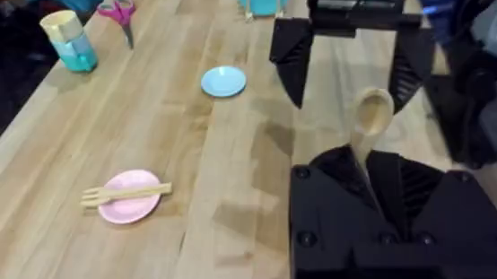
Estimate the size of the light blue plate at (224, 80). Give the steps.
Real span: about 7.9 cm
Opposite edges: (201, 81), (245, 81)
Apparent span = 245 - 201 = 44 px
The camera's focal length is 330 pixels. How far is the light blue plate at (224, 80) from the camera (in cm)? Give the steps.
Distance = focal length * real span / apparent span = 330 * 7.9 / 44 = 59.2 cm
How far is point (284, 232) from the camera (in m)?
0.42
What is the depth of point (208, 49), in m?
0.67
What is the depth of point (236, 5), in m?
0.79
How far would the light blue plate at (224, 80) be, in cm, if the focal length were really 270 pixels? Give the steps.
Distance = focal length * real span / apparent span = 270 * 7.9 / 44 = 48.5 cm
